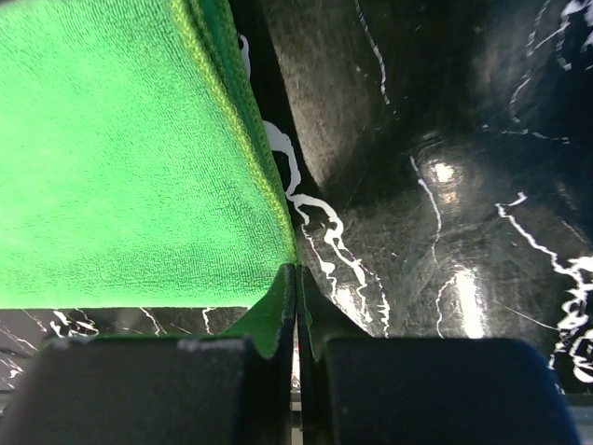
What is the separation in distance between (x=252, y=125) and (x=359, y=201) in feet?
0.18

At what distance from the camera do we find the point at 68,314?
26.4 cm

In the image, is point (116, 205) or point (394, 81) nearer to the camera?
point (394, 81)

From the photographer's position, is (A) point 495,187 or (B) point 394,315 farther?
(B) point 394,315

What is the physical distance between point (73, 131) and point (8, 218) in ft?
0.26

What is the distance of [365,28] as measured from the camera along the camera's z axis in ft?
0.40

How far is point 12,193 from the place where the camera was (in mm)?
189

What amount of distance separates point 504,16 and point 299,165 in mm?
85

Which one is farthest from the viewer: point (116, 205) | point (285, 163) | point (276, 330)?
point (116, 205)

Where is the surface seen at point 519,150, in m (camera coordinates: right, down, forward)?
(0.080, -0.026, 0.129)

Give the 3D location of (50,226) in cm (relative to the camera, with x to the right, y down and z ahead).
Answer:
(-13.3, 0.2, 19.6)

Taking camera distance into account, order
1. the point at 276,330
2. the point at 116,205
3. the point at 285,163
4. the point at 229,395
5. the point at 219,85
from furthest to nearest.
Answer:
the point at 116,205, the point at 285,163, the point at 219,85, the point at 276,330, the point at 229,395

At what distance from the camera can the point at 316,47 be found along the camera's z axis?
0.419 ft

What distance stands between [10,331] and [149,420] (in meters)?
0.36

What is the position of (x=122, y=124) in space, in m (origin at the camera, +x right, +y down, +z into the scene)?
(-0.073, -0.041, 0.154)

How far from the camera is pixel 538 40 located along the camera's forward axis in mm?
111

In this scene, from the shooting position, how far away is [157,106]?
0.480 ft

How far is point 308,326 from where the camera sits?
86 mm

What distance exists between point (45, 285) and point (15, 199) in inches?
2.32

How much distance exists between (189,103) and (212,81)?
14 mm

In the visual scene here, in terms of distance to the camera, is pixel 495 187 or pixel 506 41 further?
pixel 495 187

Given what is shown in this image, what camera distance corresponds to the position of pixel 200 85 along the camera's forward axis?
0.14 m

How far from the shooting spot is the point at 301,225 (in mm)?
170
